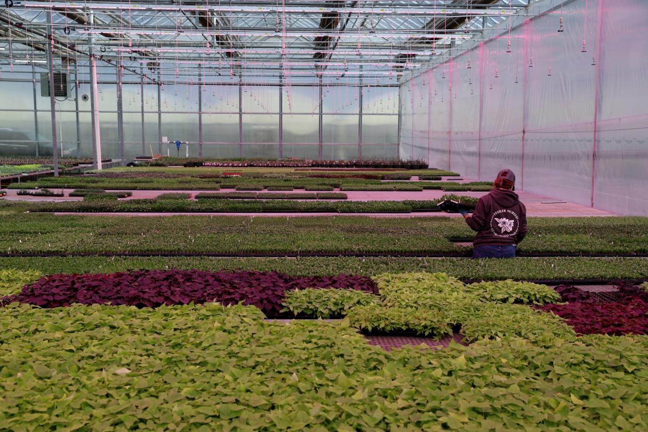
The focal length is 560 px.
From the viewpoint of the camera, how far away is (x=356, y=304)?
6594 mm

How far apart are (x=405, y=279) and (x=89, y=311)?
3.97 m

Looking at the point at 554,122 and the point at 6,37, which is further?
the point at 6,37

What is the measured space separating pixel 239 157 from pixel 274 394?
40.6 meters

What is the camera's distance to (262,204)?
16.5 m

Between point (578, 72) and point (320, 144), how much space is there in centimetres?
2877

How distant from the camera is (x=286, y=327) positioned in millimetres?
5324

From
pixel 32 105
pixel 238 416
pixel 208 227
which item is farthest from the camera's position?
pixel 32 105

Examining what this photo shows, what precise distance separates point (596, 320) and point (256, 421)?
4.15 m

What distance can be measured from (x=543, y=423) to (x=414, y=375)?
1.00 m

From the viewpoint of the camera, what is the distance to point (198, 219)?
1379 cm

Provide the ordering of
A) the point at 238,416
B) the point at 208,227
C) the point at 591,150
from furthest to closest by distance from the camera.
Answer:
1. the point at 591,150
2. the point at 208,227
3. the point at 238,416

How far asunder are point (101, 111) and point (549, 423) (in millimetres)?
46246

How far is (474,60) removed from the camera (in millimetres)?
31719

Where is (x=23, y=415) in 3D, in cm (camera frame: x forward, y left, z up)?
(351, 187, -124)

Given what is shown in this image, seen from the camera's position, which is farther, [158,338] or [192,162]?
[192,162]

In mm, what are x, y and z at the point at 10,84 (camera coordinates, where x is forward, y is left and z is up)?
(43844, 24400, 10202)

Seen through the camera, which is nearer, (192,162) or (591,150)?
(591,150)

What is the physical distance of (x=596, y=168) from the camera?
1866 cm

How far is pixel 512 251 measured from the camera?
933 cm

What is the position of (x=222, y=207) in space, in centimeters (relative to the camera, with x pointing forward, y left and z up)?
(1594, 288, 23)

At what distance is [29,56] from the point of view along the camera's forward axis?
43125 millimetres

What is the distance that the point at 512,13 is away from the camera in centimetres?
2461
